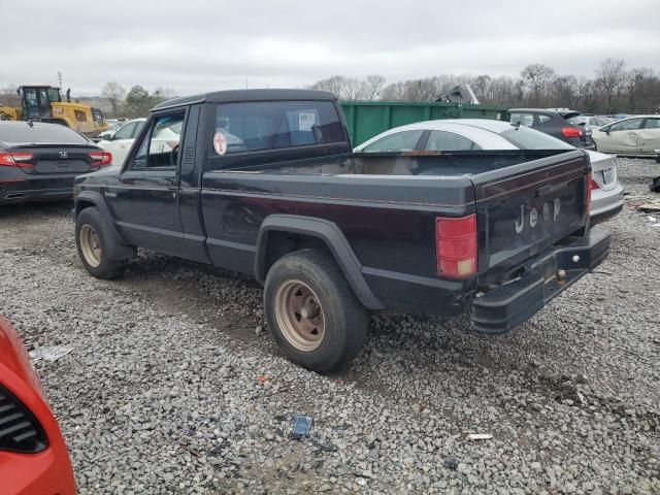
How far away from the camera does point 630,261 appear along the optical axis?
587 cm

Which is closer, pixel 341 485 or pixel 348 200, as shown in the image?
pixel 341 485

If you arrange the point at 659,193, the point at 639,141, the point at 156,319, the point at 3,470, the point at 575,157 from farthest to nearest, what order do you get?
the point at 639,141 → the point at 659,193 → the point at 156,319 → the point at 575,157 → the point at 3,470

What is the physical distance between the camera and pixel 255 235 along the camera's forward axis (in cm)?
368

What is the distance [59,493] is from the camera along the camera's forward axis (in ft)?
5.29

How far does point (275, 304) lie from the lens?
11.8ft

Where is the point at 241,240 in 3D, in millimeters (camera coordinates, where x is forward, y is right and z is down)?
(3811, -651, -50)

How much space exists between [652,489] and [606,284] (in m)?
3.05

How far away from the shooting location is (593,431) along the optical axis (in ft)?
9.21

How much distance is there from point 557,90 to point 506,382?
64.3 m

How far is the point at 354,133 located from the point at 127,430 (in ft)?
29.9

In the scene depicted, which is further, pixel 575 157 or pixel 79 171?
pixel 79 171

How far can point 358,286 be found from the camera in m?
3.09

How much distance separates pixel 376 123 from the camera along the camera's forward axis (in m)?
10.8

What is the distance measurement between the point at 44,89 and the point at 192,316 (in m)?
27.8

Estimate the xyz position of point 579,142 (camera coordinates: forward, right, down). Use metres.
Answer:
(12.98, 6.27, -2.63)

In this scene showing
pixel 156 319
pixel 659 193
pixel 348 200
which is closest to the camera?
pixel 348 200

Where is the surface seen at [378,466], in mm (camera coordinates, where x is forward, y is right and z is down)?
(2570, 244, 1092)

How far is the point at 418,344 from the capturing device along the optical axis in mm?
3859

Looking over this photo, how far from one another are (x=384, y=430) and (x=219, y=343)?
1583mm

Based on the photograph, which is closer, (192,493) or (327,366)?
(192,493)

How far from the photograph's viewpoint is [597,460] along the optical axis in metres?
2.59

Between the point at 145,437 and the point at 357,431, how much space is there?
1.14m
